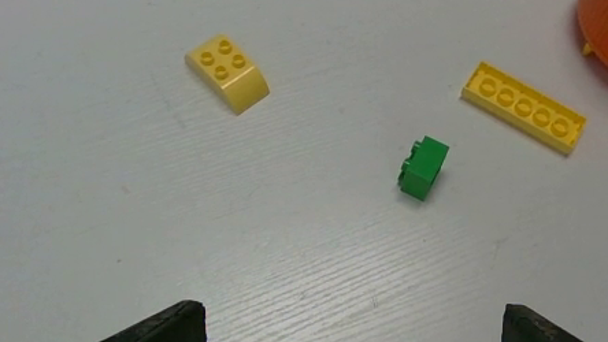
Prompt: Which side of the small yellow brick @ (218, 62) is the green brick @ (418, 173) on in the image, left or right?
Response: right

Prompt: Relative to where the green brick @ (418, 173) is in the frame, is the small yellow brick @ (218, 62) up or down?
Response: up

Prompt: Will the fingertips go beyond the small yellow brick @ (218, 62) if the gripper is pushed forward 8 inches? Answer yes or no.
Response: No

